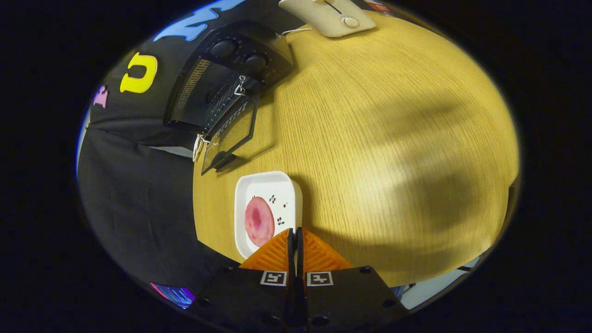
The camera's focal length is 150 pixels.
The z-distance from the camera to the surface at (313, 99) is 18.6 centimetres.
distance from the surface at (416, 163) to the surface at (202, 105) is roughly 53.5 centimetres
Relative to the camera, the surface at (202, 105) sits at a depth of 36.0 centimetres.
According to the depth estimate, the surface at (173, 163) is 69.7 centimetres from the camera.
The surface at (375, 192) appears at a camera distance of 13.1 centimetres.
